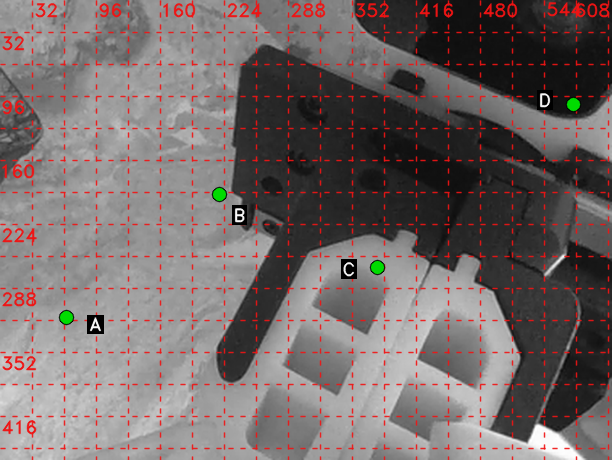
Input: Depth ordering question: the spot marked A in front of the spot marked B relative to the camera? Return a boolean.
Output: True
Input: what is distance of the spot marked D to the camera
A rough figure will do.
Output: About 97 millimeters
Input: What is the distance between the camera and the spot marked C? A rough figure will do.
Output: About 110 millimeters
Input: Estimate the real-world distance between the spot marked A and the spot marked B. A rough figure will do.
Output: About 188 millimeters
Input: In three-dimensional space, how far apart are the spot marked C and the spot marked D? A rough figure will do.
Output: About 41 millimeters
